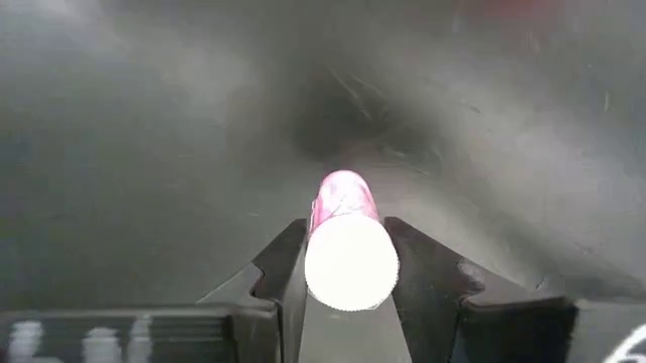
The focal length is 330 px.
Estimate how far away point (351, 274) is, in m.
0.083
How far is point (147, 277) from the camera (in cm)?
21.8
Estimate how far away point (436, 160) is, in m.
0.177
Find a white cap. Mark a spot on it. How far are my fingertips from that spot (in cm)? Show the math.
Where the fingertips would meet: pixel (353, 234), depth ≈ 10.9 cm
White cap: pixel (350, 256), depth ≈ 8.2 cm
Ahead = object depth − fingertip depth = 8.2 − 10.9 = -2.7 cm
Right of the fingertips ≈ -0.3 cm
Down from the fingertips ≈ 0.1 cm
Distance = √(ahead² + right² + down²) = √((-2.7)² + (-0.3)² + 0.1²) = 2.7 cm
